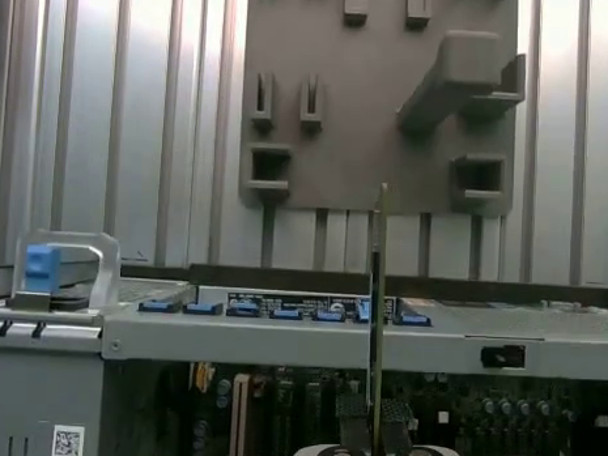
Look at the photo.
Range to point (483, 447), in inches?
14.4
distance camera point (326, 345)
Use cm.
22.2
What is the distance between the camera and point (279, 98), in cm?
38.9
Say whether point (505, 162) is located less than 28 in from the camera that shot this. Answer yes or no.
yes
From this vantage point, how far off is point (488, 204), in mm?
385
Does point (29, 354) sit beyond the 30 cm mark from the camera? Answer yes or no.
no
